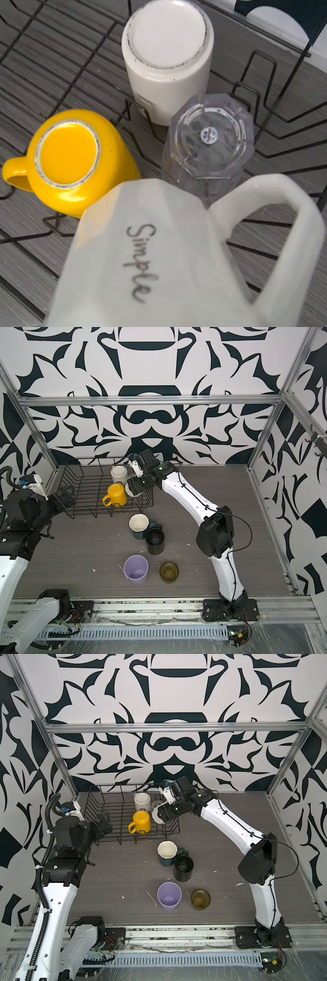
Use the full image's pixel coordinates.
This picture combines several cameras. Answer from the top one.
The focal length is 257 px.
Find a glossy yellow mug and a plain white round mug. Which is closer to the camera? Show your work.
Glossy yellow mug: at (71, 159), depth: about 18.6 cm
Plain white round mug: at (166, 61), depth: about 21.2 cm
Comparison: 18.6 < 21.2
Closer: glossy yellow mug
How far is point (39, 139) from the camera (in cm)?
19.4
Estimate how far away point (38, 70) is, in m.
0.352
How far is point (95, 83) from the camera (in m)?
0.339
